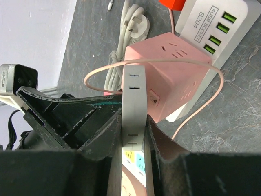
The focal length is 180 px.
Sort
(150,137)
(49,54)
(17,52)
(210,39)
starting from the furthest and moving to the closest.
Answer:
1. (49,54)
2. (17,52)
3. (210,39)
4. (150,137)

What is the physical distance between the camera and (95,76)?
47.0 centimetres

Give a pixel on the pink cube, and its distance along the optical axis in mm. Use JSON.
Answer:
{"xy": [168, 75], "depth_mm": 137}

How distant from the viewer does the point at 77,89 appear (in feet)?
1.99

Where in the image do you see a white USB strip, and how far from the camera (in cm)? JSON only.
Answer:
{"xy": [217, 24], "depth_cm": 16.2}

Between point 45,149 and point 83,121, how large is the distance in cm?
6.5

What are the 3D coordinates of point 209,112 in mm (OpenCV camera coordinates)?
(101, 18, 222)

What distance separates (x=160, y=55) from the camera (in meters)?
0.15

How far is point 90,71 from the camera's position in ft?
1.61

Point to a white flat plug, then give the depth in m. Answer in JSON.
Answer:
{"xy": [134, 95], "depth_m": 0.116}

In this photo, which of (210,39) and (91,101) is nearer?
(210,39)

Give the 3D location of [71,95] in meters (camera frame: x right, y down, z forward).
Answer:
(-0.094, -0.003, 0.286)

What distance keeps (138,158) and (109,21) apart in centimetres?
27.8

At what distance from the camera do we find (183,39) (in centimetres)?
19.9

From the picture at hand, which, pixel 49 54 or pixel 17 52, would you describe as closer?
pixel 17 52

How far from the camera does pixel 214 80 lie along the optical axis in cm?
20.8

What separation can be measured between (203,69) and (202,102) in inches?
3.02

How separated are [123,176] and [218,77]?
1.007 feet

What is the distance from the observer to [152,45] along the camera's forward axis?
16.2 centimetres

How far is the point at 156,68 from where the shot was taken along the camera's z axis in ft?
0.46
